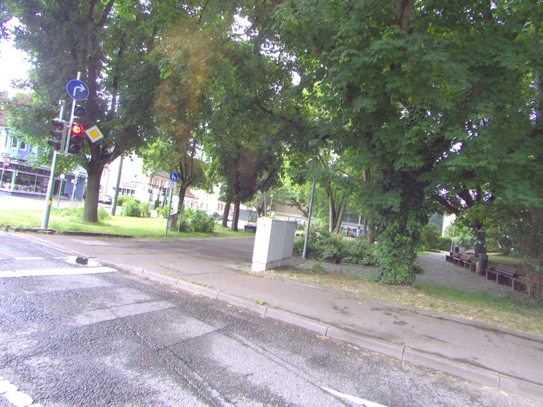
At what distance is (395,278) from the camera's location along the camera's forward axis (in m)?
8.27

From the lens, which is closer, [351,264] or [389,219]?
[389,219]

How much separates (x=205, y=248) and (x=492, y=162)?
34.6 feet

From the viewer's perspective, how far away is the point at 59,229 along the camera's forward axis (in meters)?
11.3

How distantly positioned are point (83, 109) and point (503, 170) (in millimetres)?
14393

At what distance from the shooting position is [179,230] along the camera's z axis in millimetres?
19436

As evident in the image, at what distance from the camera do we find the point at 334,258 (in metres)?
14.5

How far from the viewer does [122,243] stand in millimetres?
11503

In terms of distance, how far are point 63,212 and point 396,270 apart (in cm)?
1918

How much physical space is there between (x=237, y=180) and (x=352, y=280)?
1981cm

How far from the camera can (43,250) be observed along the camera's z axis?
8174mm

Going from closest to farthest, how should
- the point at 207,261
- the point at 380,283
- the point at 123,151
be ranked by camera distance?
the point at 380,283 < the point at 207,261 < the point at 123,151

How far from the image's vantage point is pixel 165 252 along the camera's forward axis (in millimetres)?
10603

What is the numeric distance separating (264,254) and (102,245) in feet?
16.9

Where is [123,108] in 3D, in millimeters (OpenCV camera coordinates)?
(-5154, -3211, 12069)

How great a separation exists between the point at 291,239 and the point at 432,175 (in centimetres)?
450

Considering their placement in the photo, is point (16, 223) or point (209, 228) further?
point (209, 228)

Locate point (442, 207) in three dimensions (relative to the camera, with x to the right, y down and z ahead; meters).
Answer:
(16.04, 0.32, 30.67)

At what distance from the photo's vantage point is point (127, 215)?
1168 inches

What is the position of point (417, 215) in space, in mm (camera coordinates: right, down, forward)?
(3585, 294, 8054)

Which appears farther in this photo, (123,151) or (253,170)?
(253,170)

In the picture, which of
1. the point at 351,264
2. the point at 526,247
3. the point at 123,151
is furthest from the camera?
the point at 123,151

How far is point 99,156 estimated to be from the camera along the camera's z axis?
52.4 ft
